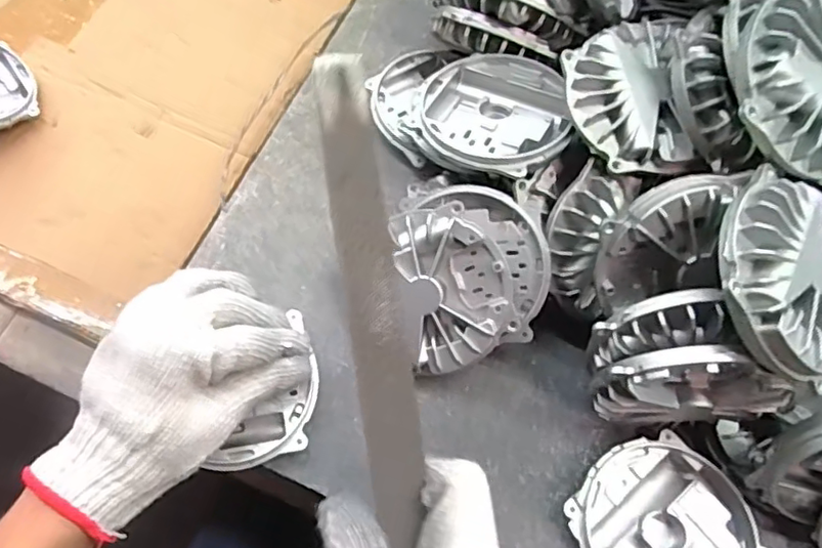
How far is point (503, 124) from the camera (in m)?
0.425
